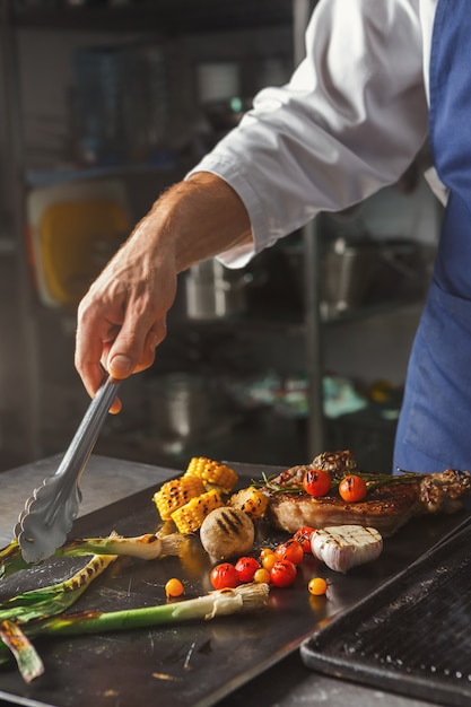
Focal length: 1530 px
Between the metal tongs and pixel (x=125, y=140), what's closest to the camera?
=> The metal tongs.
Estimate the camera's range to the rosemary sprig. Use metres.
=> 1.61 m.
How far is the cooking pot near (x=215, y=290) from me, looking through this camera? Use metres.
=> 3.03 m.
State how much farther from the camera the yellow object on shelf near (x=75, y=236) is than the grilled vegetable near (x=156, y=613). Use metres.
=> 1.84 m.
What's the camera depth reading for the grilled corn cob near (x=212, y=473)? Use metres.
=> 1.67 m.
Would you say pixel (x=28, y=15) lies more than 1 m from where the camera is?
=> Yep.
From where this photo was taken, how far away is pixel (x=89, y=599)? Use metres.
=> 1.42 m.
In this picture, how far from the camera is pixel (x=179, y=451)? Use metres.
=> 3.09 m.
